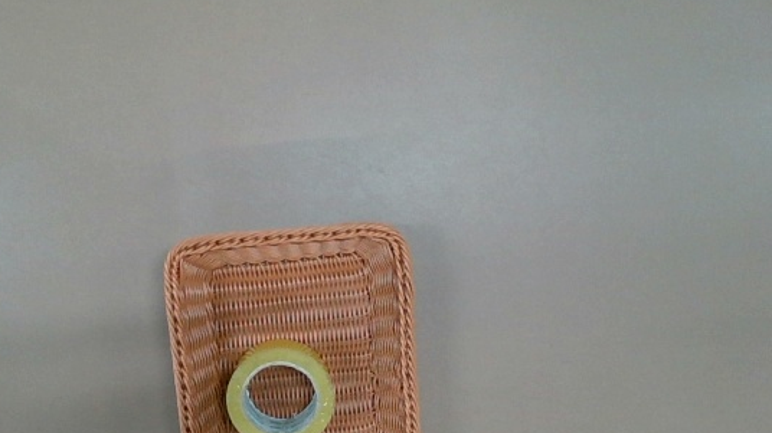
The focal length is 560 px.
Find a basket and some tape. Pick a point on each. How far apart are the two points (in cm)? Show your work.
Basket: pixel (329, 288), depth ≈ 61.5 cm
Tape: pixel (268, 432), depth ≈ 59.0 cm
Gap in the image plane ≈ 16.6 cm
Depth gap = 61.5 - 59.0 = 2.5 cm
Distance = sqrt(gap in the image plane^2 + depth gap^2) = sqrt(16.6^2 + 2.5^2) = 16.8 cm
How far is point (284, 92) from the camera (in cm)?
59.3
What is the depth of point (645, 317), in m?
0.634
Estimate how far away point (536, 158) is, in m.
0.610
